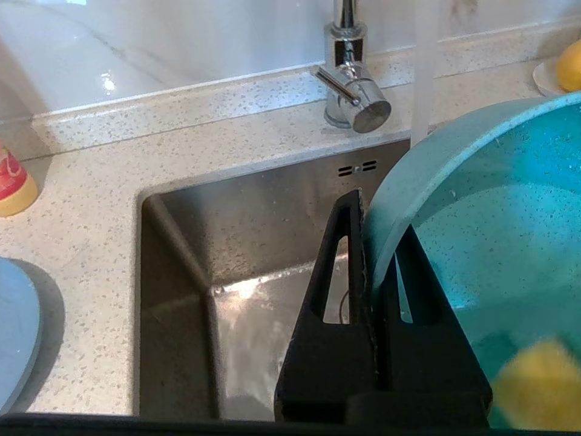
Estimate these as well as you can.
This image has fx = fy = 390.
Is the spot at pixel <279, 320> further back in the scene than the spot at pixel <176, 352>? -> Yep
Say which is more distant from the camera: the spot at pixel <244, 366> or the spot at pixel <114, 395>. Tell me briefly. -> The spot at pixel <244, 366>.
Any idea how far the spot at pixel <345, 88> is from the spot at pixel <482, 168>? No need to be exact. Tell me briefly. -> Just about 0.26m.
